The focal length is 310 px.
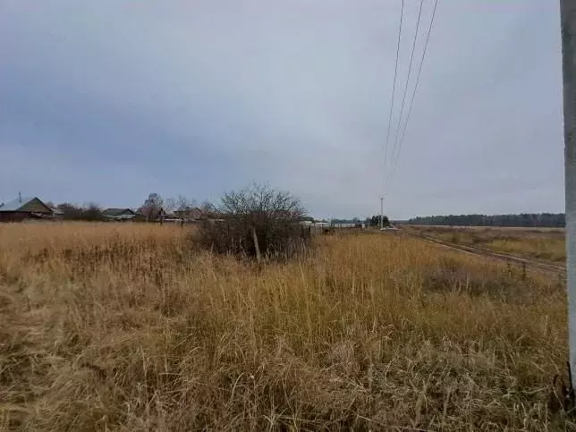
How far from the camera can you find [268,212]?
34.6ft

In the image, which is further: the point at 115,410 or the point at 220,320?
the point at 220,320

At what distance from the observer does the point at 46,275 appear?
18.1 feet

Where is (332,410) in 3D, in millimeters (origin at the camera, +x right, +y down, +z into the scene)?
(291, 1281, 2045)

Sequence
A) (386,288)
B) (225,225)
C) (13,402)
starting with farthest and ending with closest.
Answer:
(225,225)
(386,288)
(13,402)

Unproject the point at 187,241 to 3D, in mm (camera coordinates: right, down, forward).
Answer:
(-3584, 892, 11086)

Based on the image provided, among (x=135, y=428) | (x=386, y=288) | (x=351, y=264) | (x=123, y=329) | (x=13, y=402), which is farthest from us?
(x=351, y=264)

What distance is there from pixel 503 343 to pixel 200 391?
8.30 ft

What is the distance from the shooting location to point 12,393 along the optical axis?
224cm

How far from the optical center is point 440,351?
2650 mm

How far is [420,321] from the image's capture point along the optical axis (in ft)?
10.2

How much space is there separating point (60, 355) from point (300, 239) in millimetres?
8571

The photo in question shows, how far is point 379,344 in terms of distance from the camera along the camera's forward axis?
2627 mm

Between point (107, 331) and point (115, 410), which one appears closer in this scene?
point (115, 410)

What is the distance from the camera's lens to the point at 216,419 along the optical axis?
1.98 metres

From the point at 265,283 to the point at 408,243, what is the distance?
24.0ft

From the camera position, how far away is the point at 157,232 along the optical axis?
12.5 meters

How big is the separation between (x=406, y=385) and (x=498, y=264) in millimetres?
9570

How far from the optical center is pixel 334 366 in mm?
2453

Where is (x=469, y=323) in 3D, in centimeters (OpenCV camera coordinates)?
(180, 106, 309)

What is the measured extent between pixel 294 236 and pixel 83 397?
9107 millimetres

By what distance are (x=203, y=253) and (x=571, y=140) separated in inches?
293

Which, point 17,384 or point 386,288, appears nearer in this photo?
point 17,384
